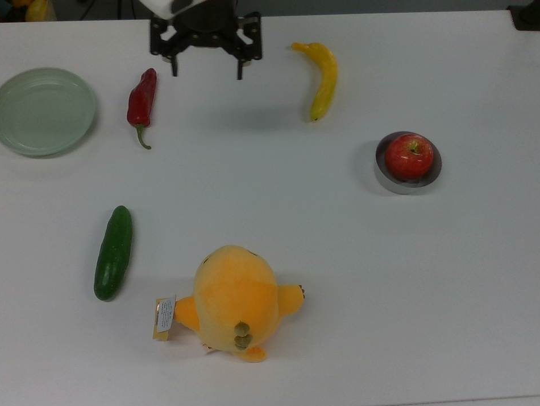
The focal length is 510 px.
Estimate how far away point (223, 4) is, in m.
0.59
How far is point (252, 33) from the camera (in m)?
0.65
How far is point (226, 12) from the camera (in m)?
0.60
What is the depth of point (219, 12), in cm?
59.2
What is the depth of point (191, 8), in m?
0.58
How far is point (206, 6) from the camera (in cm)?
57.9
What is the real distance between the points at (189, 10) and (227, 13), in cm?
4.6
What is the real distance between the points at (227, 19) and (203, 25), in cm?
3.0
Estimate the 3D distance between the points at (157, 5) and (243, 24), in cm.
14.9
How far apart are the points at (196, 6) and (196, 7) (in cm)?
0.3
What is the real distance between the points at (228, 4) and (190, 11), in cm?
4.5
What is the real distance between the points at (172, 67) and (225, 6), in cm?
14.9
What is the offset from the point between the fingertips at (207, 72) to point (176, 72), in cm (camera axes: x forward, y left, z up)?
-1.1, 4.4, -0.4
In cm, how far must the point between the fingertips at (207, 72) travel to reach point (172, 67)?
5.3
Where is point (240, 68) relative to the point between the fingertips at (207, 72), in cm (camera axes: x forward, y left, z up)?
-2.8, -4.6, -0.2
